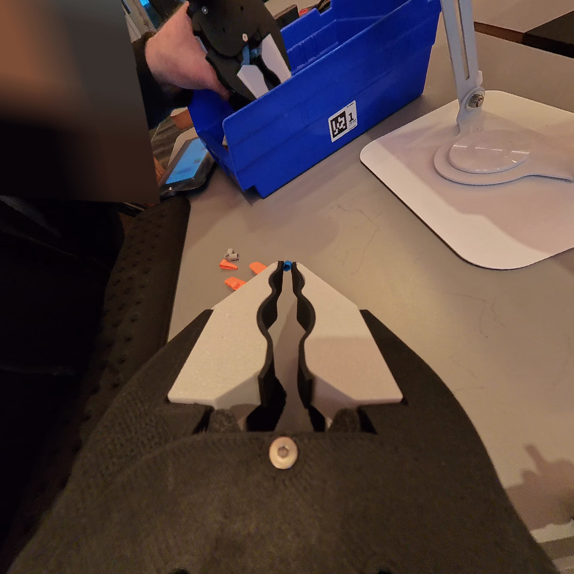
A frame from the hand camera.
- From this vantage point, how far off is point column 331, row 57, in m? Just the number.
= 0.242
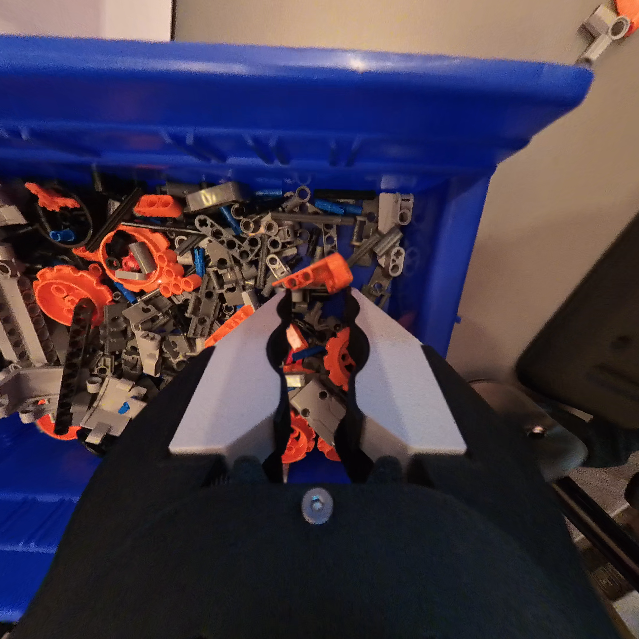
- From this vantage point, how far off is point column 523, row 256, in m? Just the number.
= 0.158
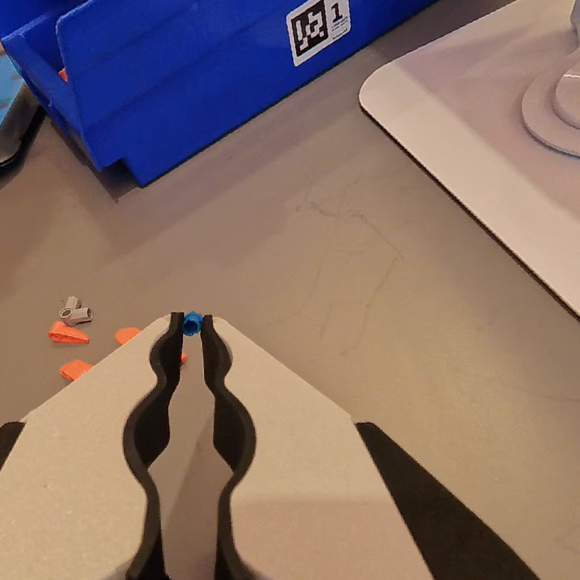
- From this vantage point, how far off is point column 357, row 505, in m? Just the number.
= 0.079
